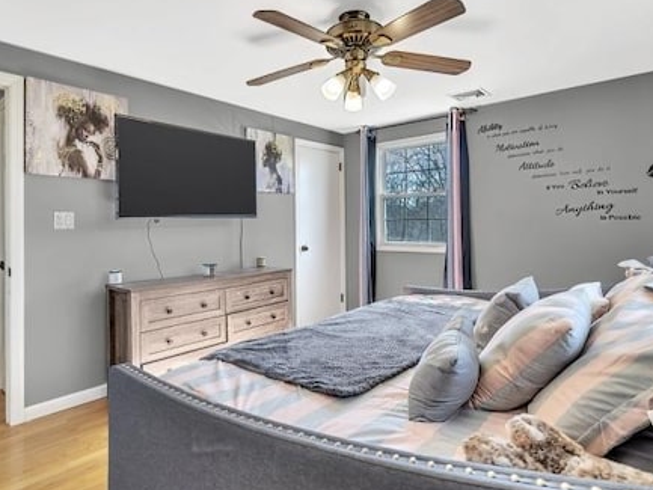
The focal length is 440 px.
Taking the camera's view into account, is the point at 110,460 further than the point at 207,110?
No

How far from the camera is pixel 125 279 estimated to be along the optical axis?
3270 millimetres

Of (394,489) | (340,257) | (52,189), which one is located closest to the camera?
(394,489)

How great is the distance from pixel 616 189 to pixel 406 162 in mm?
2029

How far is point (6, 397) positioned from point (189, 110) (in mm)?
2468

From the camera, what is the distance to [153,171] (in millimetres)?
3203

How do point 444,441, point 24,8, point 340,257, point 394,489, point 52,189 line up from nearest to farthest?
point 394,489, point 444,441, point 24,8, point 52,189, point 340,257

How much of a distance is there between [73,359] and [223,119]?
2.32 meters

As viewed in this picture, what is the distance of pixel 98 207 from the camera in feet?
10.2

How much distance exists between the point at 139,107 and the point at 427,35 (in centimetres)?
215

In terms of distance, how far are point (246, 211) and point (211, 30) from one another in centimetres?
171

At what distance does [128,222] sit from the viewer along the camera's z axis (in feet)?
10.8

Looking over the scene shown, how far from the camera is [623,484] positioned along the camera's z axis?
2.08ft

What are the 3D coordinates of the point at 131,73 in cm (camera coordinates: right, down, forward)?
(-143, -126, 319)

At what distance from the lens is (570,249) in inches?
148

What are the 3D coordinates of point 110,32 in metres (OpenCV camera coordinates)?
(-1.25, -1.23, 2.53)

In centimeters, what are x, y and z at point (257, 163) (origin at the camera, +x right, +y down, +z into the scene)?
(-68, -79, 427)

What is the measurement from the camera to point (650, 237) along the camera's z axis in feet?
11.2

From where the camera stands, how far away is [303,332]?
213cm

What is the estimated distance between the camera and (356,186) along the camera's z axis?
5249 mm

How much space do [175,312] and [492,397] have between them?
2386 mm

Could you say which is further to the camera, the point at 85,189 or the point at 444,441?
the point at 85,189

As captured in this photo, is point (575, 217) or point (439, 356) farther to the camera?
point (575, 217)
